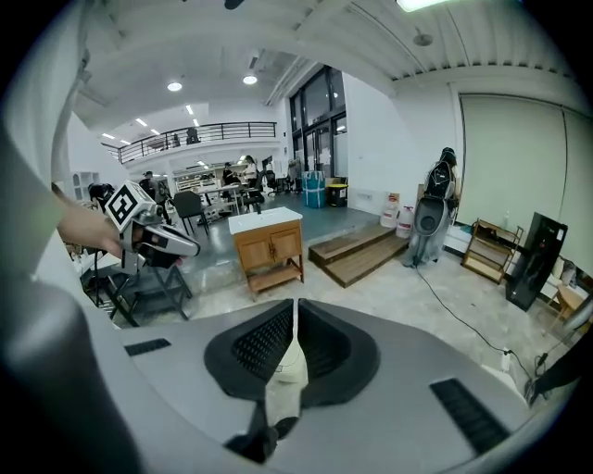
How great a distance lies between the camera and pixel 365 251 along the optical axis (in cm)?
175.4

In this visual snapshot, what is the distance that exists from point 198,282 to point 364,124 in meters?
3.84

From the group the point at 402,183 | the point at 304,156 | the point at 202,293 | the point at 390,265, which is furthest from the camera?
the point at 304,156

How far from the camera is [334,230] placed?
2027 mm

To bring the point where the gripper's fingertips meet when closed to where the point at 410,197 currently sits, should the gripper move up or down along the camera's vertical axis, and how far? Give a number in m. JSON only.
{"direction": "up", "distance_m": 0.681}

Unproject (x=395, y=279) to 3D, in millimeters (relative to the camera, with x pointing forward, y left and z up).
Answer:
(1360, -1072, -501)

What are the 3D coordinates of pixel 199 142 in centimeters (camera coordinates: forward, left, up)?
(446.0, 406.7, 378.4)

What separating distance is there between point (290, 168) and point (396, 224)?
14.681ft

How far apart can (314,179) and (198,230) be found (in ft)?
8.48

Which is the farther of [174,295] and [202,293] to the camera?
[202,293]

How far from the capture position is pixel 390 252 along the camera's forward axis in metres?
1.68

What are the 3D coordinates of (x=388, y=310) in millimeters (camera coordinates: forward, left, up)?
(1030, -787, -672)

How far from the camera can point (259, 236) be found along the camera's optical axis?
3.496 feet

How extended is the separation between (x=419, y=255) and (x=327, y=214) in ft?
5.62

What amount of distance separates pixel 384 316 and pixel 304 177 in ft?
9.79

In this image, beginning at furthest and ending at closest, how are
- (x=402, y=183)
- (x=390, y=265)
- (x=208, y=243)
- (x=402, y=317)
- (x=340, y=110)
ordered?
(x=340, y=110) > (x=402, y=183) > (x=208, y=243) > (x=390, y=265) > (x=402, y=317)

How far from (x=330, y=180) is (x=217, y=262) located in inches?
122.91

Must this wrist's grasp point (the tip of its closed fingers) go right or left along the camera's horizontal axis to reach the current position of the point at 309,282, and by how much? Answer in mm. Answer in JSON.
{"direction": "right", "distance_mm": 124}

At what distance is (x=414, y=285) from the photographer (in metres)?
1.22

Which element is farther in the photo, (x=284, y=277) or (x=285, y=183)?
(x=285, y=183)

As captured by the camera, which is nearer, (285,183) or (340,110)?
(340,110)

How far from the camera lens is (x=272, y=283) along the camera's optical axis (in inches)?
51.96

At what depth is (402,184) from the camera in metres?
2.08

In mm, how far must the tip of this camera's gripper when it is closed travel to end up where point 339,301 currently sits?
1301

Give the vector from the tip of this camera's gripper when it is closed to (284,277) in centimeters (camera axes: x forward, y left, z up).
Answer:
(129.0, 13.6, -38.5)

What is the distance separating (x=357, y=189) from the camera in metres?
2.84

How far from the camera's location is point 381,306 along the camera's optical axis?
3.555ft
